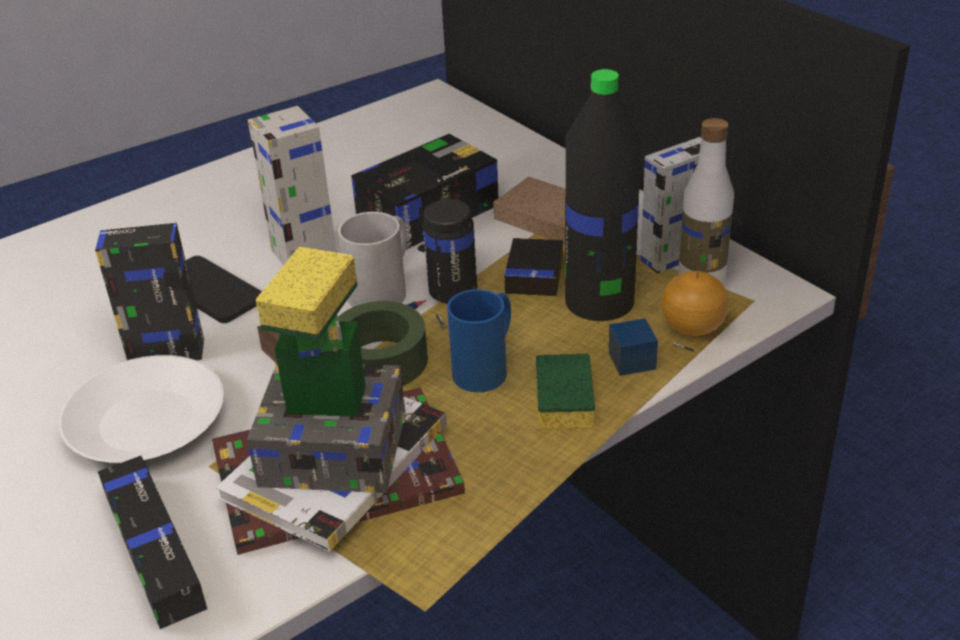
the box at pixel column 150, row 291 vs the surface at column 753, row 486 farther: The surface at column 753, row 486
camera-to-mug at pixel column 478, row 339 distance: 1.30 m
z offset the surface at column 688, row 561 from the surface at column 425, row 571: 0.91 m
